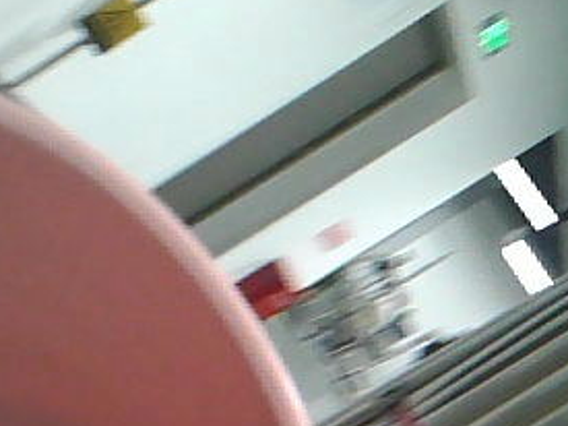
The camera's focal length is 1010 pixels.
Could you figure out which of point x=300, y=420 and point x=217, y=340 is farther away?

point x=217, y=340

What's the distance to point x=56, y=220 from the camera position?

about 14.0 centimeters

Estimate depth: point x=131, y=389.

about 15.1 centimeters

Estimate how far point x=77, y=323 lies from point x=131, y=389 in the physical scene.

about 1.3 centimeters

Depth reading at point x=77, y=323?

about 14.9 centimeters

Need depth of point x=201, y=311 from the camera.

about 14.3 centimeters

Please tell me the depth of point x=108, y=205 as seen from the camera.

about 13.9 centimeters

